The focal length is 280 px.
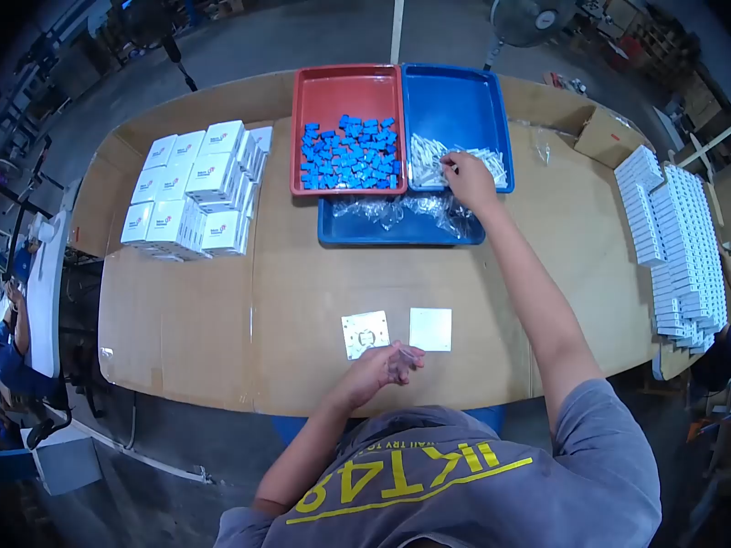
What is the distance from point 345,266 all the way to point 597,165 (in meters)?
0.865

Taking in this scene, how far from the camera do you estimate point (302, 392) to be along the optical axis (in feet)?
1.736

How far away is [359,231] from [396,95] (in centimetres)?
31.9

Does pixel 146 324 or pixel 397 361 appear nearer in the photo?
pixel 397 361

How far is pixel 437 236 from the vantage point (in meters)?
0.589

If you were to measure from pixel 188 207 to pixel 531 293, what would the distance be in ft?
2.041

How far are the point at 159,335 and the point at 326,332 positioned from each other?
0.439 metres

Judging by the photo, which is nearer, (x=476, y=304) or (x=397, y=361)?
(x=397, y=361)

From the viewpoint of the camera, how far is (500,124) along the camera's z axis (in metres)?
0.521

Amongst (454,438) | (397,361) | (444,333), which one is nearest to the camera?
(454,438)

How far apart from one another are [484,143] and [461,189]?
204 mm

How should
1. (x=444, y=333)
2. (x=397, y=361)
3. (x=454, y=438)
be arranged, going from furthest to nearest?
1. (x=444, y=333)
2. (x=397, y=361)
3. (x=454, y=438)

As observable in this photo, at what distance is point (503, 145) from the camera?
1.738 ft

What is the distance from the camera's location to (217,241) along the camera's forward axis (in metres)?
0.545

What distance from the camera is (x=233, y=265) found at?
0.599m

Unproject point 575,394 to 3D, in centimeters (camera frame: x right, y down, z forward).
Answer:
(24.9, 14.2, 24.2)

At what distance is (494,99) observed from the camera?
0.526 metres

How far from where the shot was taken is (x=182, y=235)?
46.2cm

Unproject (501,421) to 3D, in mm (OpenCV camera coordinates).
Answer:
(322, 351, 546)

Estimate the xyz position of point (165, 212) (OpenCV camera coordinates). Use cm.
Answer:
(-39.5, -12.4, 44.6)

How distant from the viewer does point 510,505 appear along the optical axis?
0.154m

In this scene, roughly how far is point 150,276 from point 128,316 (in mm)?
133

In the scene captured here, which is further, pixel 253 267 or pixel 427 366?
pixel 253 267
